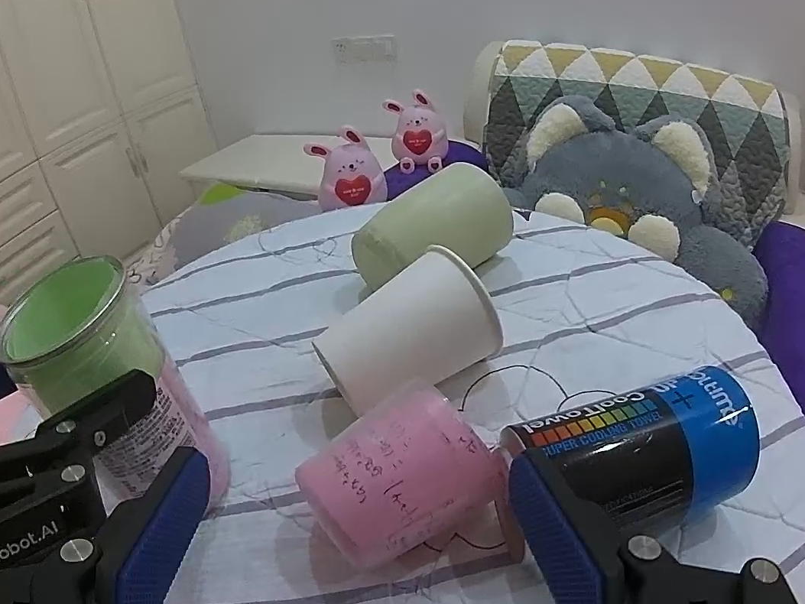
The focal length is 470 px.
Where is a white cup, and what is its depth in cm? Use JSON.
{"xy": [412, 337], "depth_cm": 24.2}
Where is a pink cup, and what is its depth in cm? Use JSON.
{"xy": [404, 482], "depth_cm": 17.3}
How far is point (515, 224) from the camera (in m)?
0.41
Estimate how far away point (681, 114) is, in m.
0.68
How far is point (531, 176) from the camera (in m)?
0.83
